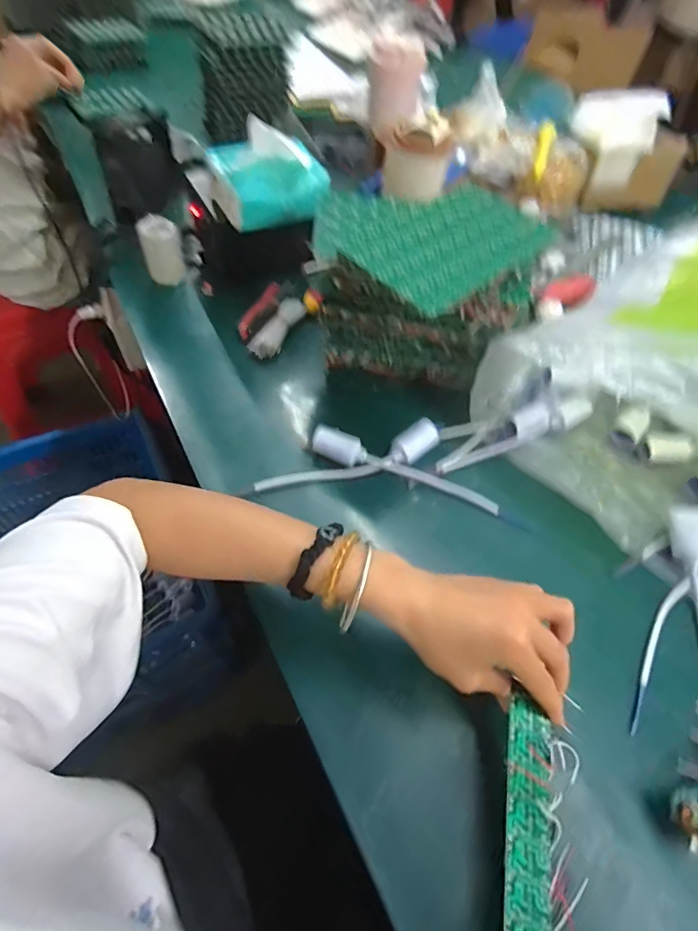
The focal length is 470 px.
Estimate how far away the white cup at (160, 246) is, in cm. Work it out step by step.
Opposite edges: (153, 214), (174, 286)
True size ≈ 9.4 cm
Size in pixels = √((174 - 153)² + (286 - 214)²) = 75 px
Depth = focal length · true size / size in pixels = 470 · 9.4 / 75 = 58.9 cm
